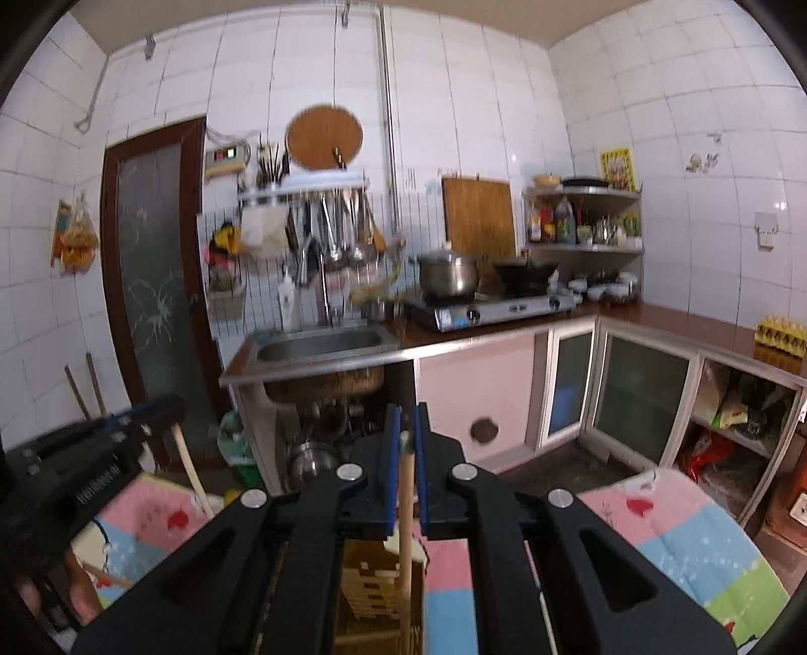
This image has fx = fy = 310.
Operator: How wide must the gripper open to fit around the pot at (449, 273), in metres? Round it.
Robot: 0.24
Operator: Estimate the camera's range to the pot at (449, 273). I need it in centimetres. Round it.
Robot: 117
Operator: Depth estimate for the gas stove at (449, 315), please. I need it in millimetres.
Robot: 1077
